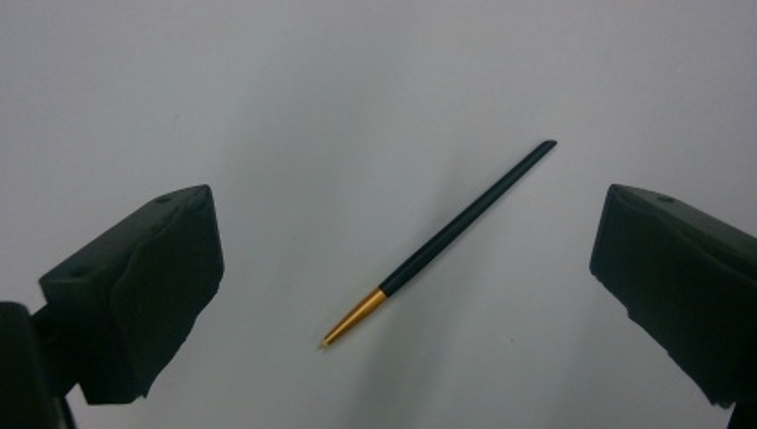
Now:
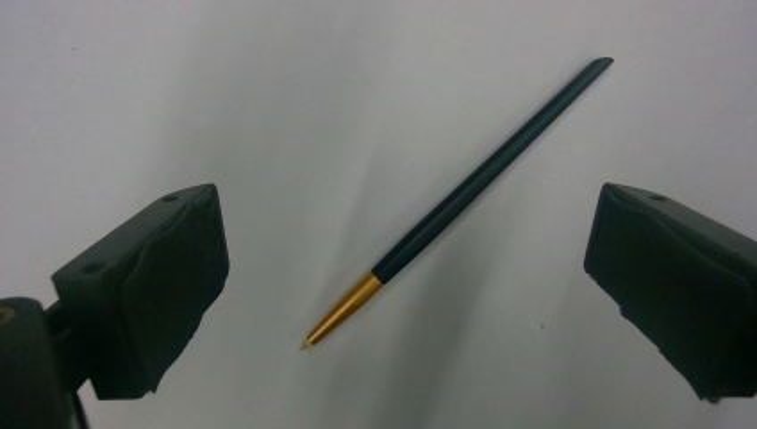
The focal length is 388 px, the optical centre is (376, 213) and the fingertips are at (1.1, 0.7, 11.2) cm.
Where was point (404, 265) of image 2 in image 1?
[405, 282]
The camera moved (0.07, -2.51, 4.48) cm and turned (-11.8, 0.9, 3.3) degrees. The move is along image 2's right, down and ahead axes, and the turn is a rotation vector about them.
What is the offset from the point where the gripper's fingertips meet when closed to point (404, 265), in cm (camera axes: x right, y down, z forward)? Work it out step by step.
Same point in image 1: (405, 282)
Lens distortion: small
Corrected for the turn = (405, 282) rotated by (11.8, -0.9, -3.3) degrees = (400, 200)
Parallax in y = 200 - 265 = -65 px
Pixels from centre = 200 - 213 = -13 px
Depth = (focal length · move down - pixels from centre · move ahead) / parallax = (388 · (-2.51) - (-13) · 4.48) / (-65) = (-973.88 - (-58.24)) / (-65) = -915.64 / (-65) = 14.1 cm
Right of the camera = (x - centre x) · depth / focal length = (404 - 376) · 14.1 / 388 = 1.0 cm
Down from the camera = (y - centre y) · depth / focal length = (265 - 213) · 14.1 / 388 = 1.9 cm
From the fingertips = (right, down, depth) - fingertips = (1.0, 1.9, 14.1) - (1.1, 0.7, 11.2) = (-0.1, 1.2, 2.9) cm
Between the fingers? no
